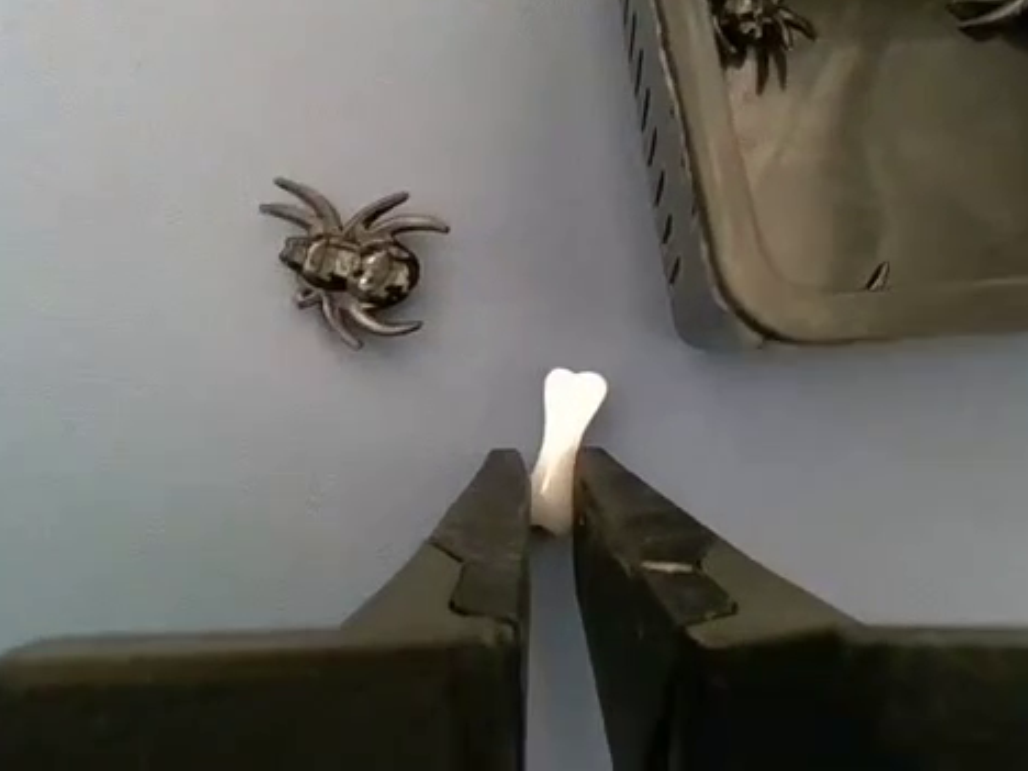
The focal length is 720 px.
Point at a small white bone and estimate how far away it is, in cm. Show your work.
Pixel: (576, 389)
Edge pixels: (540, 526), (579, 374)
Apparent size = √((579 − 540)² + (526 − 374)²) = 157 px
Actual size ≈ 2.5 cm
Depth = focal length × actual size ÷ apparent size = 720 × 2.5 ÷ 157 = 11.5 cm
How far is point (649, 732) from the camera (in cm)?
7.1
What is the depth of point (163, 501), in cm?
11.1
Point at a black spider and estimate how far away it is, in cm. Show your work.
Pixel: (352, 262)
Edge pixels: (340, 339), (356, 213)
Apparent size = √((356 − 340)² + (339 − 213)²) = 127 px
Actual size ≈ 2.2 cm
Depth = focal length × actual size ÷ apparent size = 720 × 2.2 ÷ 127 = 12.5 cm
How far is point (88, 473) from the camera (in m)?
0.11
